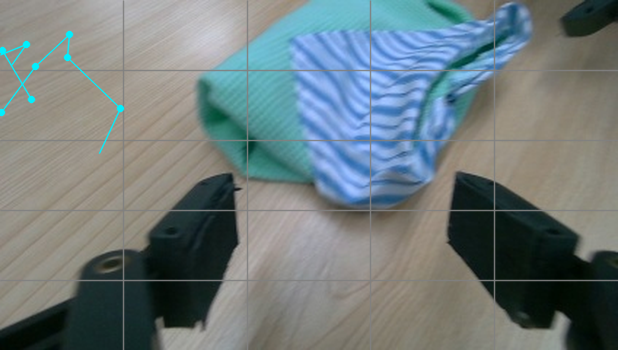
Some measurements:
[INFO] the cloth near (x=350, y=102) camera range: 15.9 cm
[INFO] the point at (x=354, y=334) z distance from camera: 12.3 cm
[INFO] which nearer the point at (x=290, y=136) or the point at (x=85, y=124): The point at (x=290, y=136)
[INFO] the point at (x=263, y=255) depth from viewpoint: 13.8 cm
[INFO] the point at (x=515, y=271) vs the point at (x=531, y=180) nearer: The point at (x=515, y=271)
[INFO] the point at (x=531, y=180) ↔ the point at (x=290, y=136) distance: 12.2 cm
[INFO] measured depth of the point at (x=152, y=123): 17.5 cm
